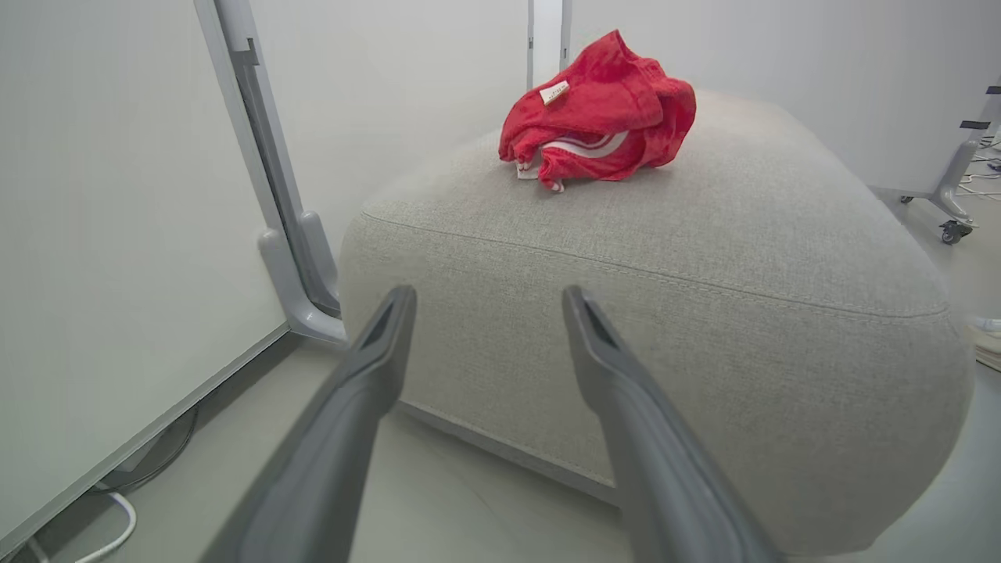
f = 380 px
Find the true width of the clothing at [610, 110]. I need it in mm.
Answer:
The span of the clothing at [610, 110] from edge to edge is 142 millimeters.
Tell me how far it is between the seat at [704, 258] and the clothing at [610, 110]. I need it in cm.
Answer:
The estimated distance from the clothing at [610, 110] to the seat at [704, 258] is 14.7 centimeters.
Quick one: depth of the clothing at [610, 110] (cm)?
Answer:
The range from the camera to the clothing at [610, 110] is 32.2 centimeters.
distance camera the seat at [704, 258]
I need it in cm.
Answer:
From the viewpoint of this photo, the seat at [704, 258] is 27.3 centimeters away.
